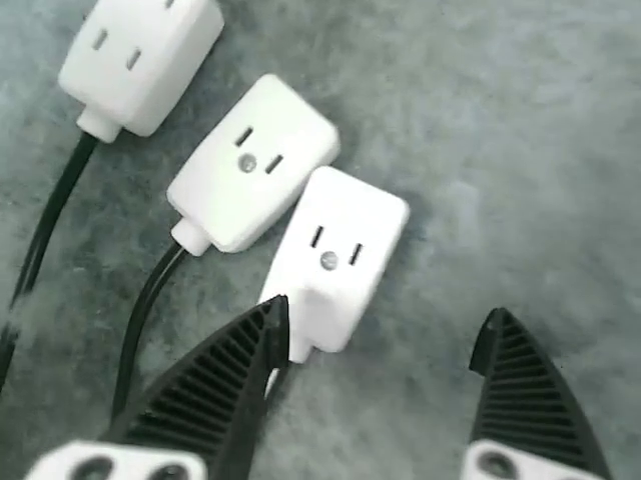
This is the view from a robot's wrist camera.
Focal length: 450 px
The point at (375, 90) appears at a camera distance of 150 millimeters.
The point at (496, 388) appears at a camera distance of 97 millimeters.
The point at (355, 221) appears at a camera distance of 132 millimeters.
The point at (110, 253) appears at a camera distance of 151 millimeters.
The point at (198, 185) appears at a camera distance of 137 millimeters.
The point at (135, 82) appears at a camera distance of 137 millimeters.
